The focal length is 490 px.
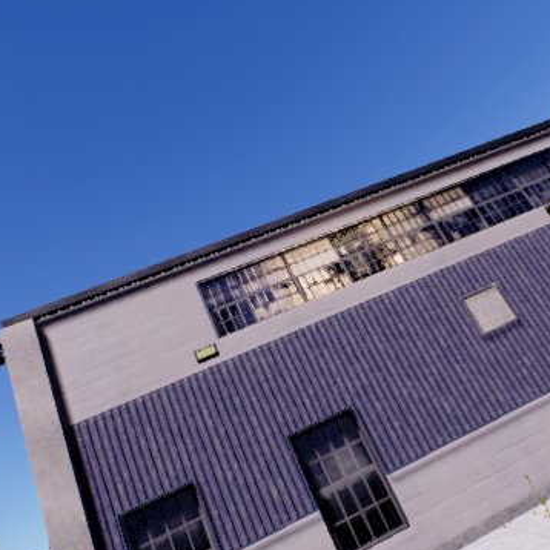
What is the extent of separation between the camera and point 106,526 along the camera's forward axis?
9.22 meters

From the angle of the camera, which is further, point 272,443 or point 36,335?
point 36,335

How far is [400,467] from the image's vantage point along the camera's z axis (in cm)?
962

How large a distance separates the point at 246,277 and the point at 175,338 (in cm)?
217

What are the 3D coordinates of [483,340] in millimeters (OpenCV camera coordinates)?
(4686, 1497, 10838)

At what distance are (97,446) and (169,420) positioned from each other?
1.47 meters

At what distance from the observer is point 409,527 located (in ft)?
30.2

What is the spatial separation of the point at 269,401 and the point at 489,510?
4.82 metres

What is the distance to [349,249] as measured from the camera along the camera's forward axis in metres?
12.0

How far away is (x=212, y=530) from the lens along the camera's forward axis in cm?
914

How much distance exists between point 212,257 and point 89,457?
496 cm

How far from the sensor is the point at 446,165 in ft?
42.1

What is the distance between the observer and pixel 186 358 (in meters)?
10.6

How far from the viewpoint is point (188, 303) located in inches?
440

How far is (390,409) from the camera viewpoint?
1017 cm

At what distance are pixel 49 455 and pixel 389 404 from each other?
22.4ft

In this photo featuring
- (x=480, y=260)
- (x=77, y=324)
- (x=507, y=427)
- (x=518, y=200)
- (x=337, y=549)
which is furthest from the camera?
(x=518, y=200)

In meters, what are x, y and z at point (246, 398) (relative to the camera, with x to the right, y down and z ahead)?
(-0.59, 2.62, 10.26)

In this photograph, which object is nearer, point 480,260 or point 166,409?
point 166,409

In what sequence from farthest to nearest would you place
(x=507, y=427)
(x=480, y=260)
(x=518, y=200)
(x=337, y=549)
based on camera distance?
(x=518, y=200), (x=480, y=260), (x=507, y=427), (x=337, y=549)

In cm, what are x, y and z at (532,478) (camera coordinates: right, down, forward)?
(518, 412, 958)

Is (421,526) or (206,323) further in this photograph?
(206,323)

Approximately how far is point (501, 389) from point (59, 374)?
9.44m
